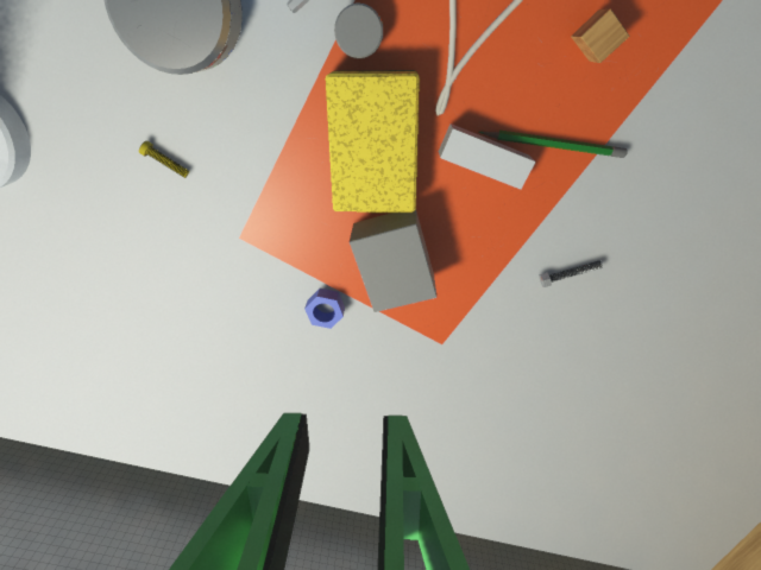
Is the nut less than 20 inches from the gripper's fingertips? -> Yes.
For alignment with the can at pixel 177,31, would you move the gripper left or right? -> Left.
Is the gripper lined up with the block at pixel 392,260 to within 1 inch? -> No.
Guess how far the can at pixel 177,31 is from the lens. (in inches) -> Around 13 inches.
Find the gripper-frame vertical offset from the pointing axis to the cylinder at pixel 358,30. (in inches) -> Up: 3 inches.
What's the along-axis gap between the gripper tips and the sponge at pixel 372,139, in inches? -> Around 11 inches.
